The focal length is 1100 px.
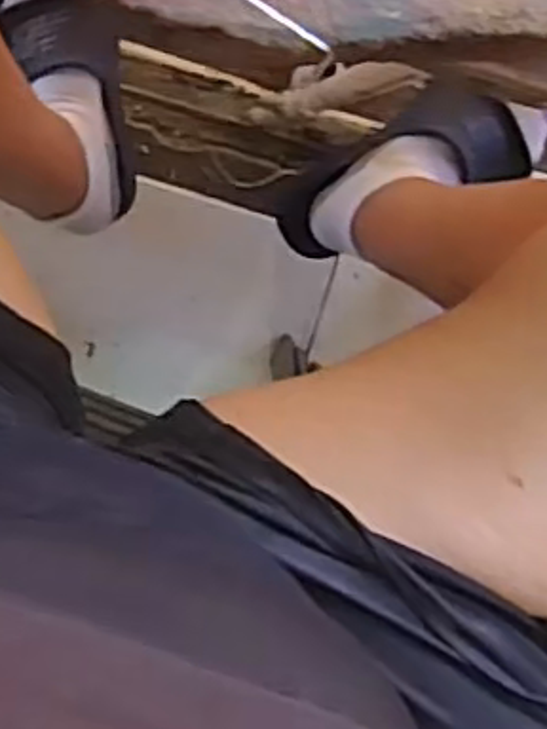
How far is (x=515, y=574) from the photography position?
19.06 inches

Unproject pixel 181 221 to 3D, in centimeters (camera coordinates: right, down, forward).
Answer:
(-8.7, -13.6, 103.3)

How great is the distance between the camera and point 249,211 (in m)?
1.059

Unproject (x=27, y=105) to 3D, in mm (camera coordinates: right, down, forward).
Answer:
(-179, -188, 774)

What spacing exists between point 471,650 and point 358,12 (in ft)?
0.899

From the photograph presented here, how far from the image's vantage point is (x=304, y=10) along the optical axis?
0.339 metres

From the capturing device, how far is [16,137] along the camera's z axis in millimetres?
781

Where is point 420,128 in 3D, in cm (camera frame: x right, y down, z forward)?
(11.9, -19.3, 89.4)

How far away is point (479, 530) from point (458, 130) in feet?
1.528

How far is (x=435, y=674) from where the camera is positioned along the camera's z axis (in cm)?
48.4

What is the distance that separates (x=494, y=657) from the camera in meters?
0.486

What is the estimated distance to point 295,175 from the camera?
1.084 meters

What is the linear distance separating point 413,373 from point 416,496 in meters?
0.066

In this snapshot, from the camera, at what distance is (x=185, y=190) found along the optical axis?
1.030 m

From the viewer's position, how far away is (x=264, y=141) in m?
1.118

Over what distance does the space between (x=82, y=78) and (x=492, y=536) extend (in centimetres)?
51.1
